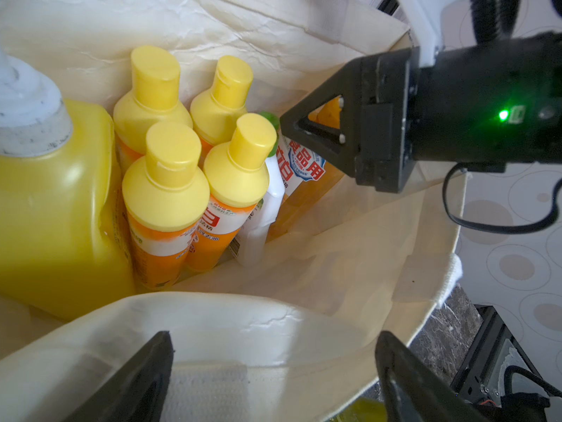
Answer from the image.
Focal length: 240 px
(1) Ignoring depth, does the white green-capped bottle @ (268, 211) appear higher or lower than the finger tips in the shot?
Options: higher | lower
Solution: higher
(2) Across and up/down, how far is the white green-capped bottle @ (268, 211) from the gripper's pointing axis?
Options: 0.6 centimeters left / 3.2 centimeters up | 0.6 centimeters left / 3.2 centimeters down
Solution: 0.6 centimeters left / 3.2 centimeters down
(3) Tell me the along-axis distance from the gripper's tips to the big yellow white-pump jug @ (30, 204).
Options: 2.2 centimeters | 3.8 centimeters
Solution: 3.8 centimeters
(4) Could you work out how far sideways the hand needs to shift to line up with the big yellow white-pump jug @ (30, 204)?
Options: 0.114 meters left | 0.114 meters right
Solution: 0.114 meters left
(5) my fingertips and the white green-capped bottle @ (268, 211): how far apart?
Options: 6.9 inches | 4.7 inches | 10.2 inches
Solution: 6.9 inches
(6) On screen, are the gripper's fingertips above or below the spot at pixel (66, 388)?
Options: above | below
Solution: above
